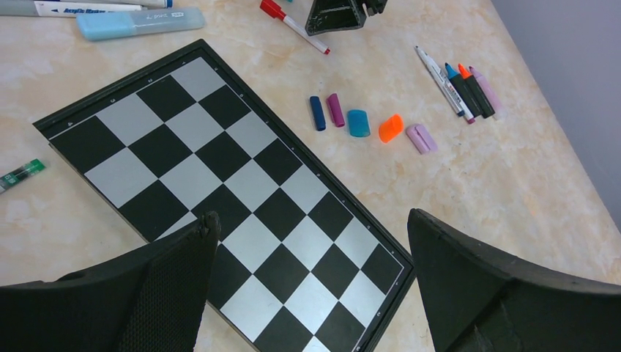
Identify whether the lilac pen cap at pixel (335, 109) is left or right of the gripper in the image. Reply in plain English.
The lilac pen cap at pixel (335, 109) is positioned to the gripper's right.
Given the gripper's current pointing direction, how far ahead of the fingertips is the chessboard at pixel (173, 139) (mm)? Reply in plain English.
Moving straight along its axis, the tool tip reaches the level of the chessboard at pixel (173, 139) after 113mm.
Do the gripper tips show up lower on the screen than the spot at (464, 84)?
Yes.
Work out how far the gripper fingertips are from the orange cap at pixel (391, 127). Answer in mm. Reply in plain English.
From the fingertips, the distance to the orange cap at pixel (391, 127) comes to 271mm.
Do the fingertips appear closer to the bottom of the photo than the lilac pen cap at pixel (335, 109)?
Yes.
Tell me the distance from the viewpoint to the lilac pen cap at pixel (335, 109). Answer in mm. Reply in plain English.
The lilac pen cap at pixel (335, 109) appears at a camera distance of 384mm.
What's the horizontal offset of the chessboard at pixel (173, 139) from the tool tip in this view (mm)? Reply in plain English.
Taken left-right from the claw, the chessboard at pixel (173, 139) is located 120mm to the left.
